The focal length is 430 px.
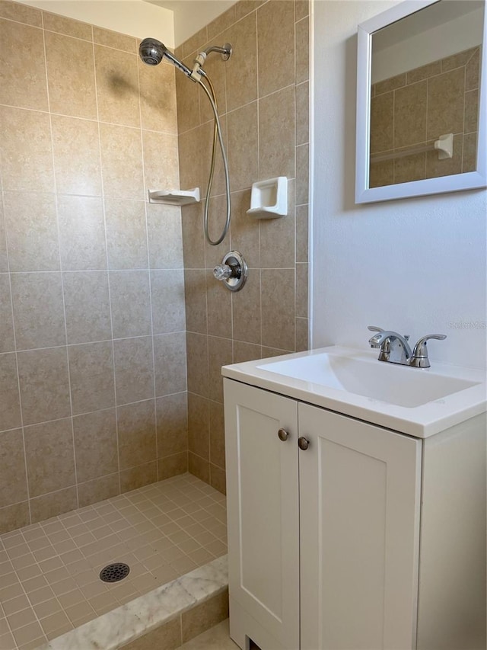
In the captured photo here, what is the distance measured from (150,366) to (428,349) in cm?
147

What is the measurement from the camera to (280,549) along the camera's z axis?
1.19 meters

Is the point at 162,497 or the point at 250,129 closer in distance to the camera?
the point at 250,129

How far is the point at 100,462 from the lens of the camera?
7.18ft

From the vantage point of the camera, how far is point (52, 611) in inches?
58.2

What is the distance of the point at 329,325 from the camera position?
160 cm

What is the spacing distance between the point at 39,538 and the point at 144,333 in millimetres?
1039

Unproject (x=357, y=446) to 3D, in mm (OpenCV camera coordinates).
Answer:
(248, 263, 942)

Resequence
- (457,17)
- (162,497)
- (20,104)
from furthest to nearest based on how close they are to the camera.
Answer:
(162,497)
(20,104)
(457,17)

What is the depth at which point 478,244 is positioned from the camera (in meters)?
1.16

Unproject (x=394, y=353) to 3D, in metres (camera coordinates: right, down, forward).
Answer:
(0.46, 0.09, 1.31)

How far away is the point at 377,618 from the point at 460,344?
28.3 inches

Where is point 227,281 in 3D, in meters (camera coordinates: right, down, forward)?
(-0.07, -0.20, 2.03)

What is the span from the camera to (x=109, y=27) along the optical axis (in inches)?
79.5

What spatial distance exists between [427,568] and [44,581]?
144cm

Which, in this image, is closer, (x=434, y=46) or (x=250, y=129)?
(x=434, y=46)

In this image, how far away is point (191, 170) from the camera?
2225mm

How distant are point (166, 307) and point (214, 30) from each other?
1325 mm

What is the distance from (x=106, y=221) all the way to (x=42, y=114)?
0.51m

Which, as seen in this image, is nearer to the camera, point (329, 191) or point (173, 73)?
point (329, 191)

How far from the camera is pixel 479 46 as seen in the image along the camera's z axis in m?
1.10

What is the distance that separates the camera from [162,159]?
225 centimetres

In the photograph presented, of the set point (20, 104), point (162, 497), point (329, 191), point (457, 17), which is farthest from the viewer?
point (162, 497)
